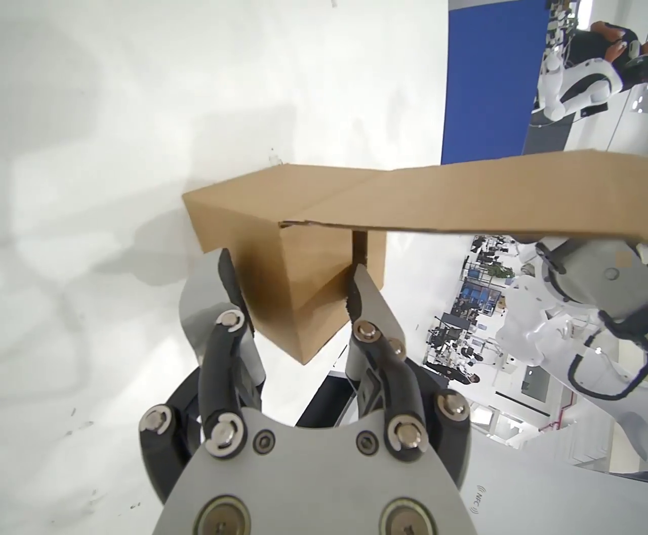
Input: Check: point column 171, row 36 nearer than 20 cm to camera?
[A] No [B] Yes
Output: [B] Yes
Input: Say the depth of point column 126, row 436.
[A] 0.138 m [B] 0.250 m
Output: [A] 0.138 m
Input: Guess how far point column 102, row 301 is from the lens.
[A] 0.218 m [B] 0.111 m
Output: [B] 0.111 m
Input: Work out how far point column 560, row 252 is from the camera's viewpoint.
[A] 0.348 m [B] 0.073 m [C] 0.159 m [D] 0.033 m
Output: [C] 0.159 m
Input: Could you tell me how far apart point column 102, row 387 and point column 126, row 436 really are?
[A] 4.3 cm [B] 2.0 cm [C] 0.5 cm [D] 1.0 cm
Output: [A] 4.3 cm
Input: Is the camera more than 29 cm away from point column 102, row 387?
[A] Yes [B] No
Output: [B] No
